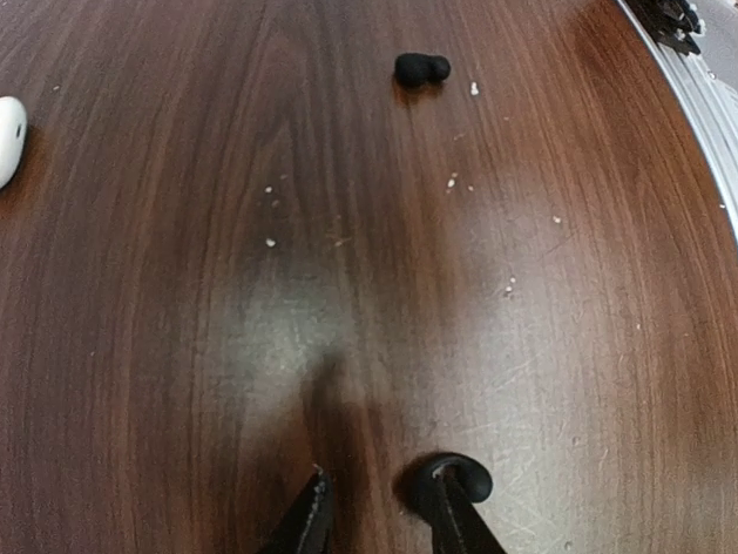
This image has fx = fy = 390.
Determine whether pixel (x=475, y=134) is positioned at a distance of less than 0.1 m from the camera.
no
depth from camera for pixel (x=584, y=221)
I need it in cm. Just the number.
16.0
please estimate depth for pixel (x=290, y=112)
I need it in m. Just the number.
0.158
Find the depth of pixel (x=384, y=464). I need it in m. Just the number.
0.119
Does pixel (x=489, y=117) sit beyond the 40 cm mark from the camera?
no
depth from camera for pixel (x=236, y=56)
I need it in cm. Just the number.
16.6
